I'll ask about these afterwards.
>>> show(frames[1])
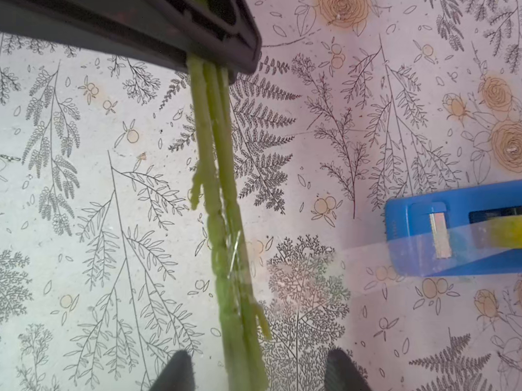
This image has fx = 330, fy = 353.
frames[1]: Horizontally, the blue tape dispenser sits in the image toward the right.
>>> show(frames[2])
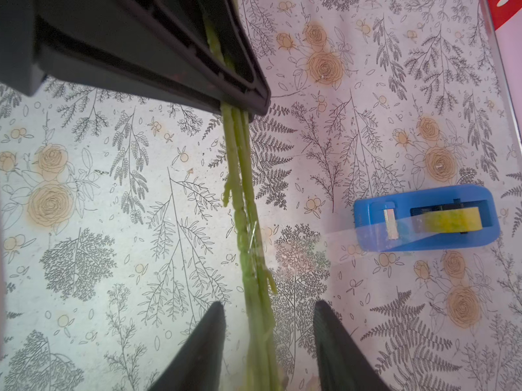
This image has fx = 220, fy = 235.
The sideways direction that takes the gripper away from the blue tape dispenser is left.
